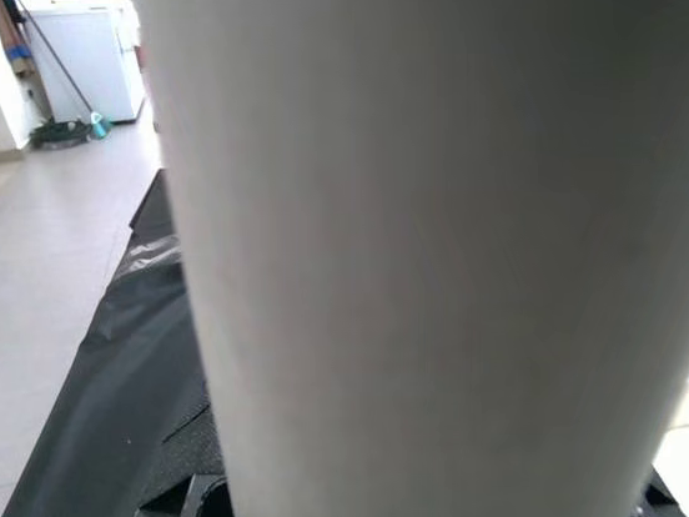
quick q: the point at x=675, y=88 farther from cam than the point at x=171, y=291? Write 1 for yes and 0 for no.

0

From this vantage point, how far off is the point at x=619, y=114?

0.041 m

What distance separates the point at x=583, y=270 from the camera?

0.045 m

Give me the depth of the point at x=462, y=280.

0.045 m

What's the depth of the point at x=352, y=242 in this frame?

0.045 m

